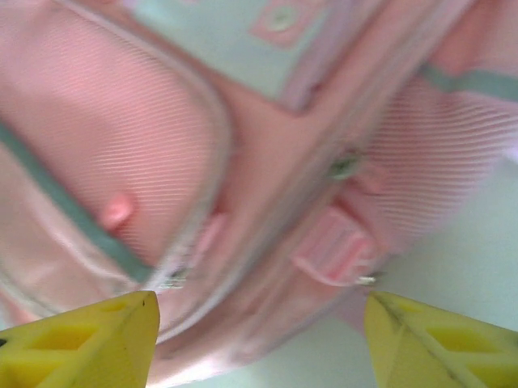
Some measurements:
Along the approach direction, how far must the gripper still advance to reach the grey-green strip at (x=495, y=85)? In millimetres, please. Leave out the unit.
73
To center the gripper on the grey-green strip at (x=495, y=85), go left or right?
right
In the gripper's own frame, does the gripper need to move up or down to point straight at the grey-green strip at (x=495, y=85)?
up
